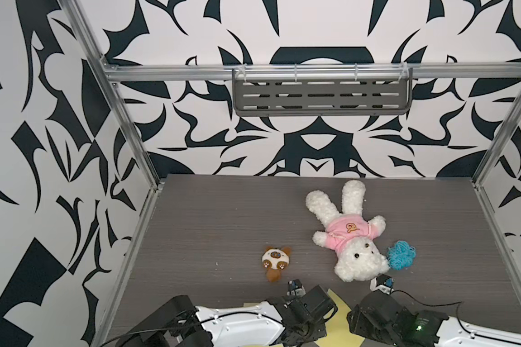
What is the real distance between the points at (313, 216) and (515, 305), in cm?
61.6
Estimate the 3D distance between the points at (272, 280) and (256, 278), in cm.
4.8
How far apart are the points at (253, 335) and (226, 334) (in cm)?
6.5
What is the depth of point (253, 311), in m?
0.583
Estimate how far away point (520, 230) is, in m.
1.042
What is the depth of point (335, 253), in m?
0.990
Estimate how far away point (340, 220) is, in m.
1.015
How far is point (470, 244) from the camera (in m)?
1.063
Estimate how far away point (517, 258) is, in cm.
108.4
